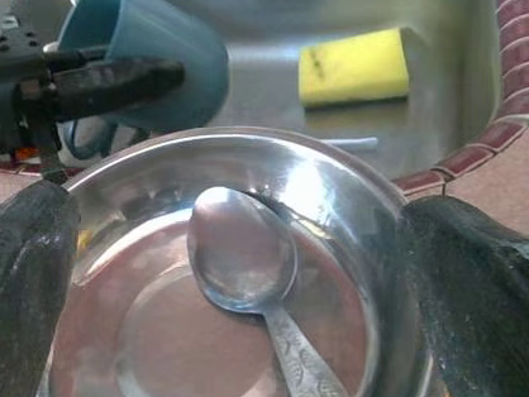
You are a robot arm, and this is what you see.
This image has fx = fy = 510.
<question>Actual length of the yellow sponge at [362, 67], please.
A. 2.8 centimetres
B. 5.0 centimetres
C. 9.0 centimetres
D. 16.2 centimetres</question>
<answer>C.</answer>
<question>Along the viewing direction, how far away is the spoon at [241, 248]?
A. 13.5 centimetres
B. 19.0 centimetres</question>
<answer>B.</answer>
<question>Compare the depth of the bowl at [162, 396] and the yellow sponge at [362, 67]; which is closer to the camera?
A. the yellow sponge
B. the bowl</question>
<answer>B.</answer>
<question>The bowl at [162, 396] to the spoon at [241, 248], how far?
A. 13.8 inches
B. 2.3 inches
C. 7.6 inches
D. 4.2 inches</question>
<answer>B.</answer>
